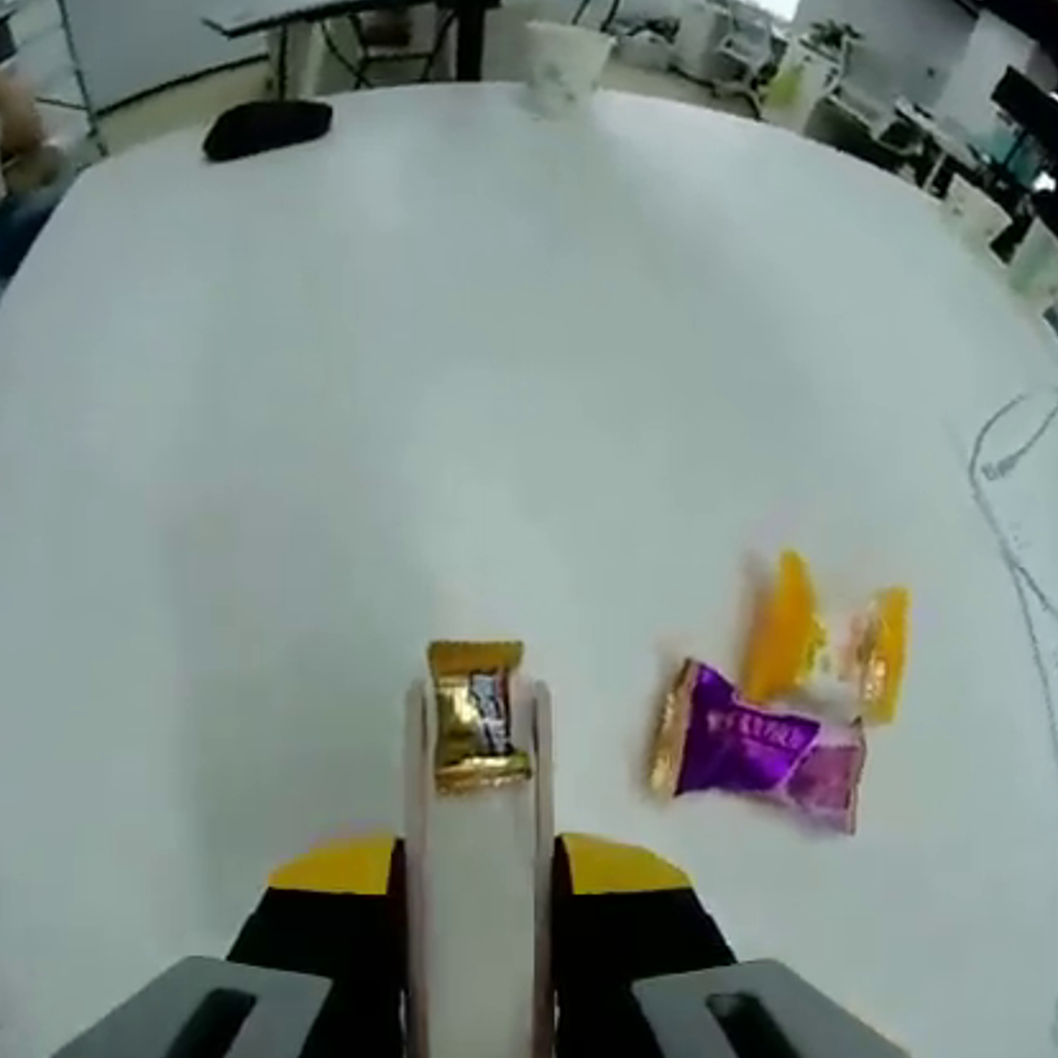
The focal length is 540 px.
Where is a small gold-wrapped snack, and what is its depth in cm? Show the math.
Position in the image: (476, 752)
Opposite edges: (475, 642), (483, 785)
Span in the image = sqrt((483 - 475)^2 + (785 - 642)^2) = 143 px
Real span ≈ 4.1 cm
Depth = focal length * real span / span in the image = 540 * 4.1 / 143 = 15.5 cm
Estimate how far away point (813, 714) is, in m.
0.156
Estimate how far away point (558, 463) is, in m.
0.189
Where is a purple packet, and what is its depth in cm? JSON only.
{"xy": [724, 744], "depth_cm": 14.4}
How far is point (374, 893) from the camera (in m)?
0.080
